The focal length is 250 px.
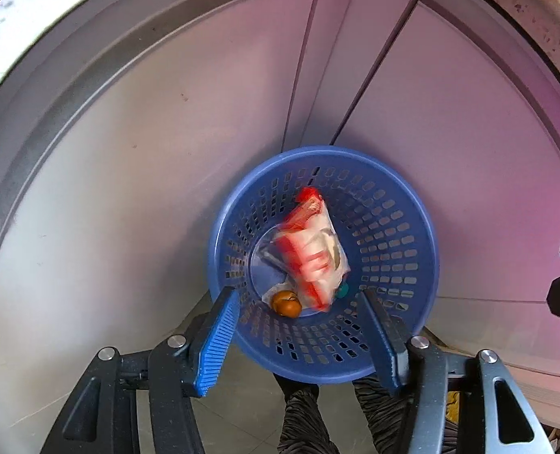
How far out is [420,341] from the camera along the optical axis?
0.066 metres

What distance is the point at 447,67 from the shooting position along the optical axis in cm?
14.7

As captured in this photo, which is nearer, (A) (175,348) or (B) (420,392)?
(B) (420,392)

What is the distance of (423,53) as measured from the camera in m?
0.153

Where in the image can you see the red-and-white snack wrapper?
(316,254)

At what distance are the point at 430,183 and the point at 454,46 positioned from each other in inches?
7.44

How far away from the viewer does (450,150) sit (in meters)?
0.217

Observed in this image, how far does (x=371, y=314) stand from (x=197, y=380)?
0.068m

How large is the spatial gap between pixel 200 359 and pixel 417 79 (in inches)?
10.48

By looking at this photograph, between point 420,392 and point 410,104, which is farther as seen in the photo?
point 410,104

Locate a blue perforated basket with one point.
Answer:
[413,233]

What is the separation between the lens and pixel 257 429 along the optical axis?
0.763 meters

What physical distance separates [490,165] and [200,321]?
0.280 metres

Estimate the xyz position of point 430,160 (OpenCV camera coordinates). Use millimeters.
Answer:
(178, -81, 253)

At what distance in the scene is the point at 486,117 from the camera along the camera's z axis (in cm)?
15.1

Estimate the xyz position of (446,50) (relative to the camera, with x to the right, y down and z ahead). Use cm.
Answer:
(13.4, -14.8, 13.3)

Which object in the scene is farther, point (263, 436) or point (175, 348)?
point (263, 436)

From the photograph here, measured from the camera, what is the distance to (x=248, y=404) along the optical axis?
78.8 centimetres

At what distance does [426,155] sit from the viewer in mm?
252
